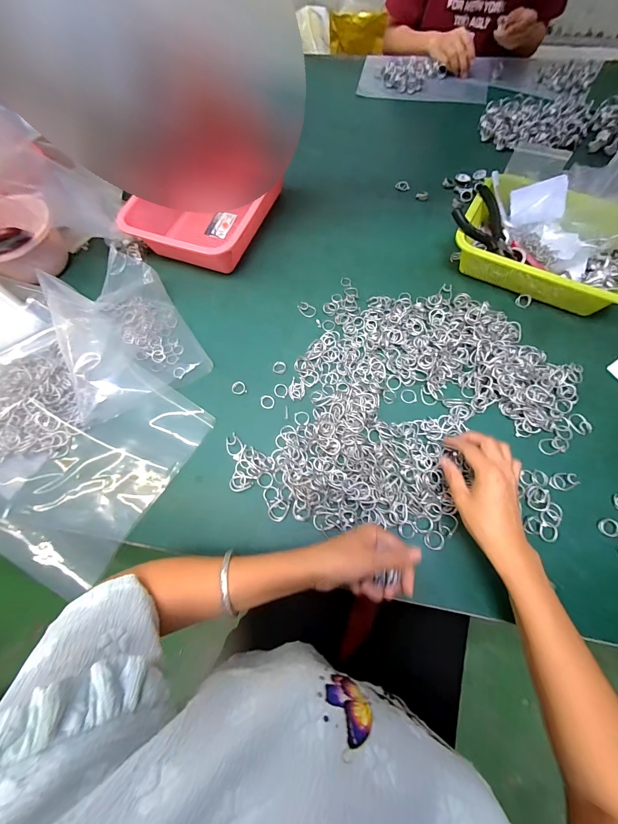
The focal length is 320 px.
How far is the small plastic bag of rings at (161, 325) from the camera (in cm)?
51.5
